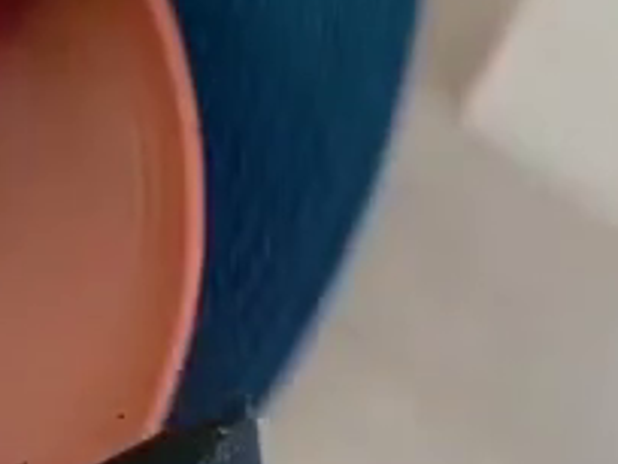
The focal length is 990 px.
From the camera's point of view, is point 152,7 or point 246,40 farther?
point 246,40

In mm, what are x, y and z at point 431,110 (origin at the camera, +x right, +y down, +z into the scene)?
(25, -24, 199)

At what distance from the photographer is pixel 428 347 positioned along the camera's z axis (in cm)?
20.7

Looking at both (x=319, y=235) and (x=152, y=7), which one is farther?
(x=319, y=235)

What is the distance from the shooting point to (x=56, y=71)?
0.208 meters

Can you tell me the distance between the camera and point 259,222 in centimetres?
21.0

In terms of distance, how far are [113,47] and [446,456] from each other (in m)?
0.105

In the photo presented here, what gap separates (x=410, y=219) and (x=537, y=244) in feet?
0.088

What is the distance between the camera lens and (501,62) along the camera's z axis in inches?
7.63

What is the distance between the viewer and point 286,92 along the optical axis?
0.204m

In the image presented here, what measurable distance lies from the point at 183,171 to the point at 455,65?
58 mm

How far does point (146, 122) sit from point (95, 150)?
18 mm

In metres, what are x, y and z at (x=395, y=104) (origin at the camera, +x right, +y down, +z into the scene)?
(0.018, -0.025, 0.199)

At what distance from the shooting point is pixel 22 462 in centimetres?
21.4

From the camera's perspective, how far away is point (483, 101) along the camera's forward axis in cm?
19.6

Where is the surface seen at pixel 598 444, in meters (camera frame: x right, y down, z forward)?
(0.060, 0.044, 0.198)

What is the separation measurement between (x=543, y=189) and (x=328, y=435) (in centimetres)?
7.1

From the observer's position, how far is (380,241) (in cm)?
20.6

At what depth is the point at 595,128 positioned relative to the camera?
19.0 centimetres

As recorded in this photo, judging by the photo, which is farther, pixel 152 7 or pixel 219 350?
pixel 219 350

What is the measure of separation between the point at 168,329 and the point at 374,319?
0.046 m
